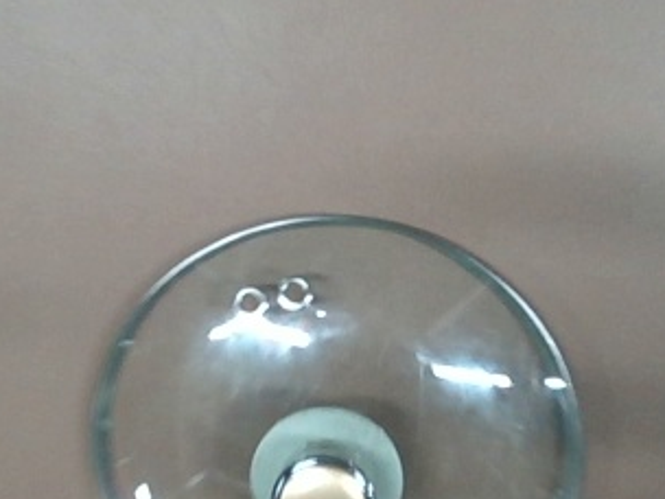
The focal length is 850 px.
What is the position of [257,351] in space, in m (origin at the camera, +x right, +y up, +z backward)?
(-0.037, -0.050, -0.413)

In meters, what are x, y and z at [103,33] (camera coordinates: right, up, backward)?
(-0.105, 0.098, -0.390)

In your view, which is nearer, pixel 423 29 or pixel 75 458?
pixel 423 29

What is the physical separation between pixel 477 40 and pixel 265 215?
123mm

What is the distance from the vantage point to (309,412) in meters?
0.389

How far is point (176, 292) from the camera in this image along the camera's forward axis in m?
0.410

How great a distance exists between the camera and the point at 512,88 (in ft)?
1.281

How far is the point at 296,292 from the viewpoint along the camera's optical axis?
1.338ft

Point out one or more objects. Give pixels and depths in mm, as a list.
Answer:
- lid (447, 443): 419 mm

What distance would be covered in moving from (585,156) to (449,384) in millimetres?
123

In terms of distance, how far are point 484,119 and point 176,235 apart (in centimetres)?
15.3

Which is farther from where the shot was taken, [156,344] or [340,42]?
[156,344]

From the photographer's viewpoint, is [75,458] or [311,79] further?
[75,458]

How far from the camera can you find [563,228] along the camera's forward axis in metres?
0.400

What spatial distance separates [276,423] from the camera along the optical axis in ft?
1.375

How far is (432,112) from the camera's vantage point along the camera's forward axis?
393 millimetres

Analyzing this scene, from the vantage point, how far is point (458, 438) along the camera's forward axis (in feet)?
1.372

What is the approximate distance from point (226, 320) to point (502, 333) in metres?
0.133
